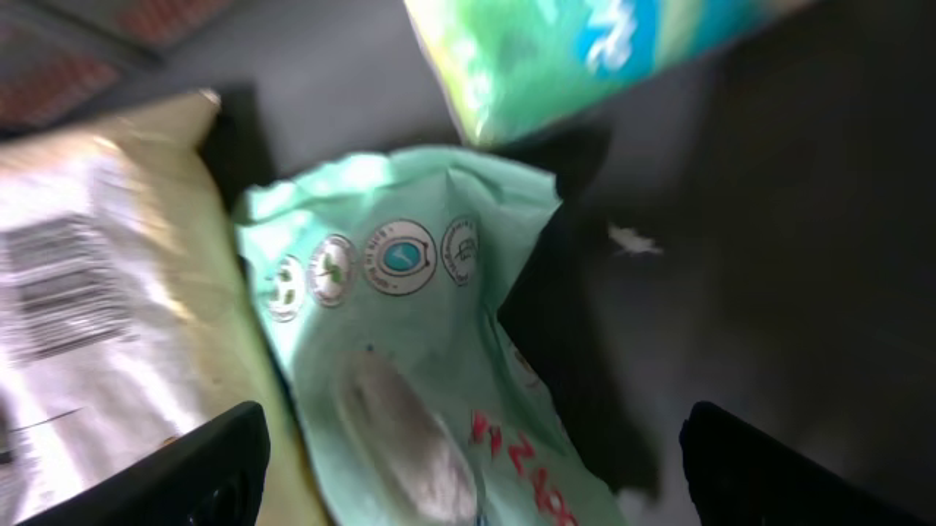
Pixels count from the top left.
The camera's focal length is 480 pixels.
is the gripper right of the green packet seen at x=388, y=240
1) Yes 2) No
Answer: 1) Yes
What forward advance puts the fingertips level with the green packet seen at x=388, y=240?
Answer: 1.4 centimeters
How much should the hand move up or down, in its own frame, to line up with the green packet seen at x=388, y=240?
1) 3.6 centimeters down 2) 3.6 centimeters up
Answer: 2) 3.6 centimeters up
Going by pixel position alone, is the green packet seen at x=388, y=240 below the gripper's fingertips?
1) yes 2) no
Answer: 2) no
